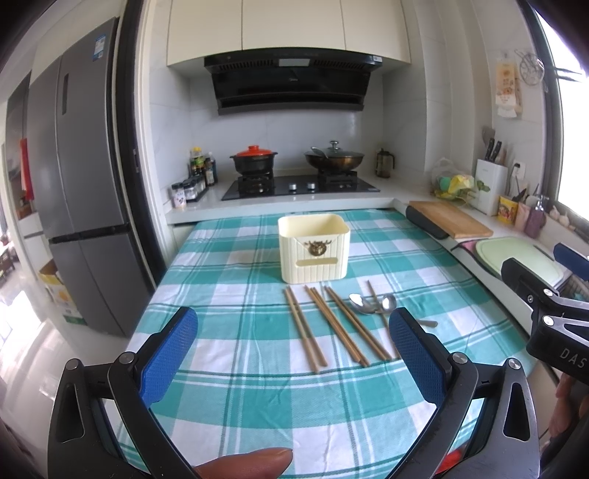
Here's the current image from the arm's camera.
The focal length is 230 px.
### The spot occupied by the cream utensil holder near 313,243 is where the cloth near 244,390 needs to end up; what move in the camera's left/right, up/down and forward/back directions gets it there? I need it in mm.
Right 121 mm, up 229 mm, forward 193 mm

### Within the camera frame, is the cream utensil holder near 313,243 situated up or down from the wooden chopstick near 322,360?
Up

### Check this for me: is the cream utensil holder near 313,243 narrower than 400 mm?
Yes

